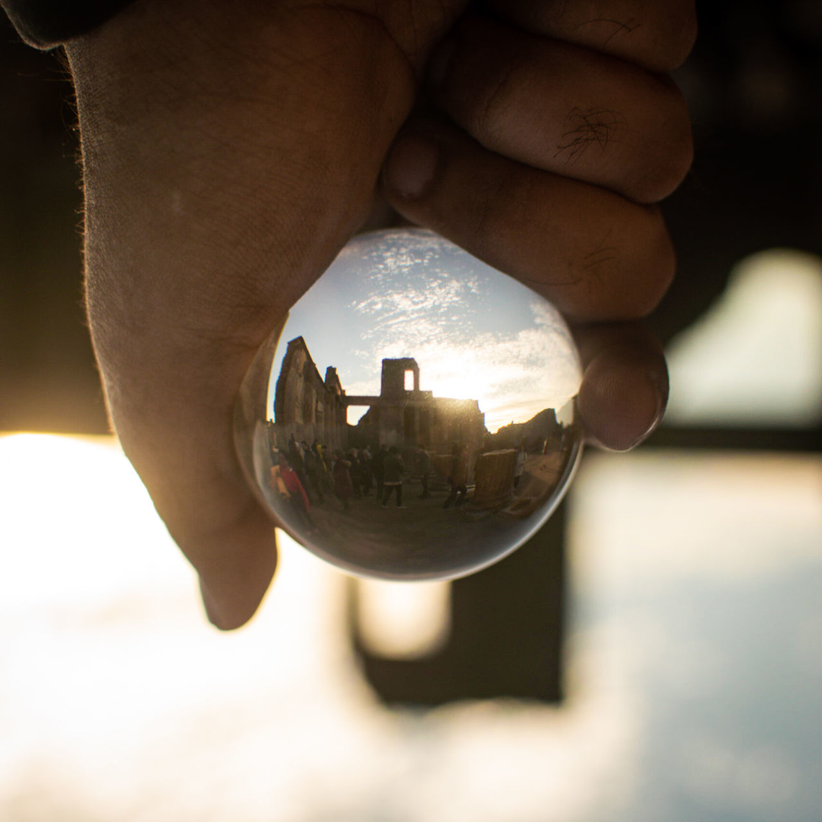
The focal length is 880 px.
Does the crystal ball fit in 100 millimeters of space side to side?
yes
